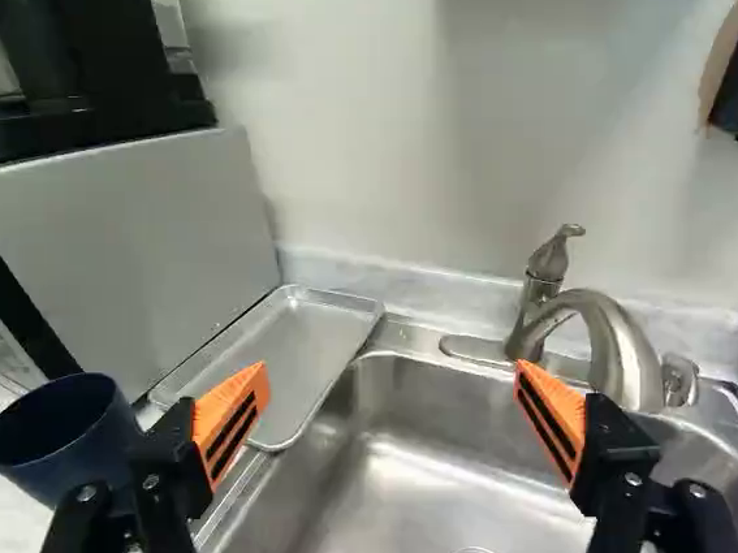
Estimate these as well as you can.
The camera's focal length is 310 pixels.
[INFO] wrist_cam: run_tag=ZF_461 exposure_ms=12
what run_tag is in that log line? ZF_461
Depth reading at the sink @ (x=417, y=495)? 48.0 cm
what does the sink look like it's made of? Stainless steel
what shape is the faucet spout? It's a curved arch that bends over and points down.
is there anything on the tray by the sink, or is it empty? Empty
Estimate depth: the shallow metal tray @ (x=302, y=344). 52.8 cm
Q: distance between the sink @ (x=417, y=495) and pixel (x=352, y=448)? 13.1 cm
